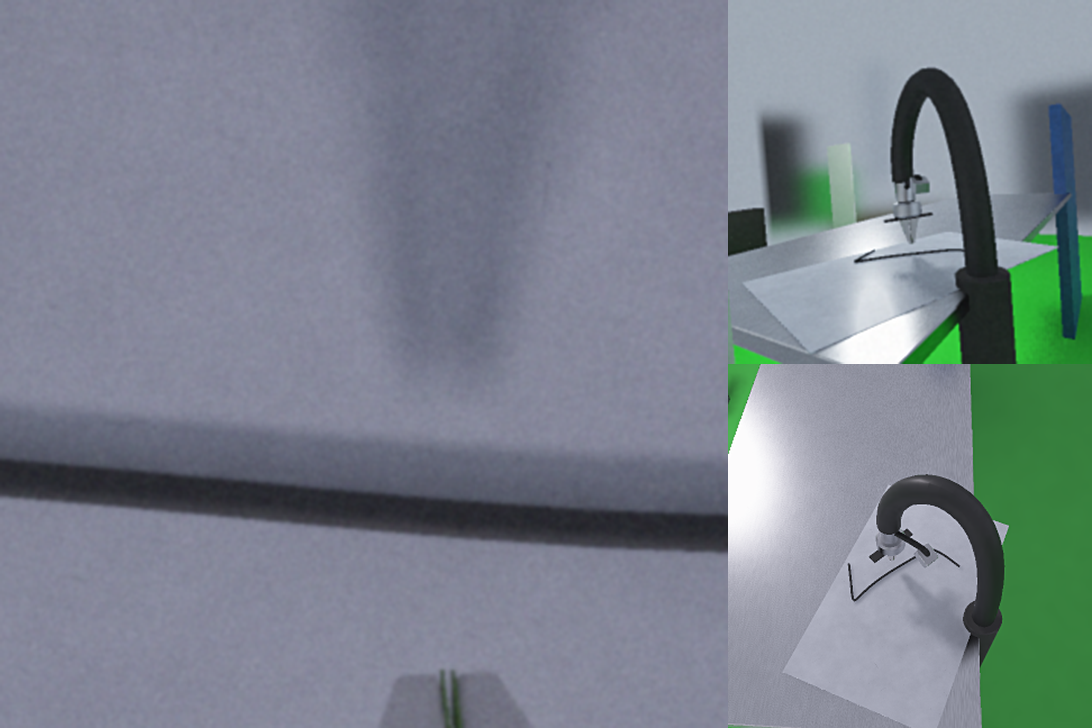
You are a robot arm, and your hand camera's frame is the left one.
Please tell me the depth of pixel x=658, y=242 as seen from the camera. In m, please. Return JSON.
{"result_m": 0.155}
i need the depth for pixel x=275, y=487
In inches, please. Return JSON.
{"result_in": 6.6}
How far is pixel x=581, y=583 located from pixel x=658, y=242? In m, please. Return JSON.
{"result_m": 0.057}
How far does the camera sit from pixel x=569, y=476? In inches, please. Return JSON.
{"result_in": 6.6}
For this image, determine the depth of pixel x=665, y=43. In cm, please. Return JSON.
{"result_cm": 14.5}
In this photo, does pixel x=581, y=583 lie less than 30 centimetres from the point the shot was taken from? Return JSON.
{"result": true}
